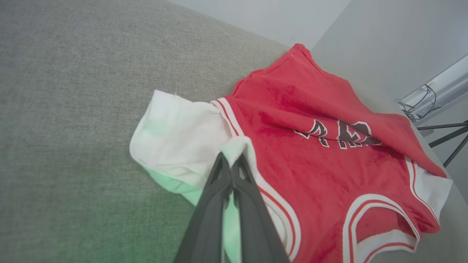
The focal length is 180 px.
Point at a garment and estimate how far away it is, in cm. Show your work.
Pixel: (356, 194)
Endpoints: (273, 64), (389, 249)
Apparent span = sqrt((389 - 273)^2 + (249 - 64)^2) = 218 px
True span ≈ 23.7 cm
Depth = focal length * true span / apparent span = 180 * 23.7 / 218 = 19.6 cm
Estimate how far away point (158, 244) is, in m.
0.099
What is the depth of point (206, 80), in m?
0.179
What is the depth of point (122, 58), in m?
0.156
